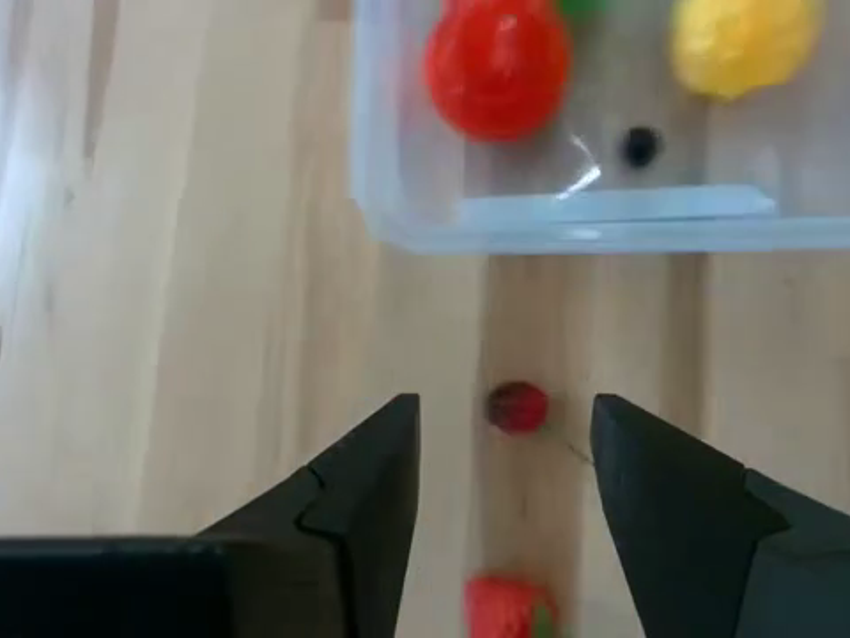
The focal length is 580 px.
Which way, left or right, should the view swing so the shot moves off the red ball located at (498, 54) and onto the yellow fruit located at (741, 38)?
right
Which way would a fan aimed from the yellow fruit located at (741, 38) at the red ball push the air, right or left as seen by the camera?
left
